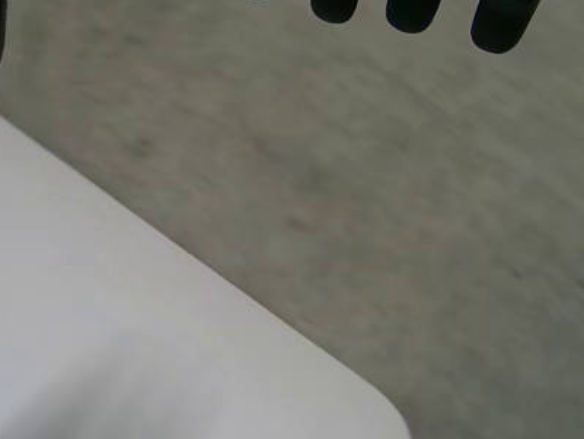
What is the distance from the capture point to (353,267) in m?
0.688

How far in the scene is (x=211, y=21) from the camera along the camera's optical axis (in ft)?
2.081

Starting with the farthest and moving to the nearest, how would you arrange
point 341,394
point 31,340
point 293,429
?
point 341,394
point 293,429
point 31,340

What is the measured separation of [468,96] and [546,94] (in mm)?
80

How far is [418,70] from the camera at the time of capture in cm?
63.7

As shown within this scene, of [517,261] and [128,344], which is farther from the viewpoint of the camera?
[517,261]

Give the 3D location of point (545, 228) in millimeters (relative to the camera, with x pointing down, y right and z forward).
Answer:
(10, 279, 667)

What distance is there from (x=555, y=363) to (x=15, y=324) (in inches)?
23.72

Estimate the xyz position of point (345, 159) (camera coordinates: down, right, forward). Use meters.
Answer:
(-0.068, 0.060, 0.661)

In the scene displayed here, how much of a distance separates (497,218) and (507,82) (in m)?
0.147

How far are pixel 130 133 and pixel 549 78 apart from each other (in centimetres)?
46.3

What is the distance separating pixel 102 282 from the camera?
0.487 meters

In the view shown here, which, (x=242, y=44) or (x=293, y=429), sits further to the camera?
(x=242, y=44)

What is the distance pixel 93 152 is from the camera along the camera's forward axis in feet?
2.207

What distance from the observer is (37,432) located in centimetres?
30.2

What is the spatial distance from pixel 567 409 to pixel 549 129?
1.091 ft

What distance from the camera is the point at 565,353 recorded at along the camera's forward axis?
697 mm

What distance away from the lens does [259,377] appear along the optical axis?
53.6cm

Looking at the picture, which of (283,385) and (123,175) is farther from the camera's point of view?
(123,175)

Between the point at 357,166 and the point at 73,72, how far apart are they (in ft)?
1.144

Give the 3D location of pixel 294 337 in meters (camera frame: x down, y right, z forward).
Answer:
(0.140, 0.003, 0.684)

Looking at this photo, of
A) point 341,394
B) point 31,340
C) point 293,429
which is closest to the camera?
point 31,340

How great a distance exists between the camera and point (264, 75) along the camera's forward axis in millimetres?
645
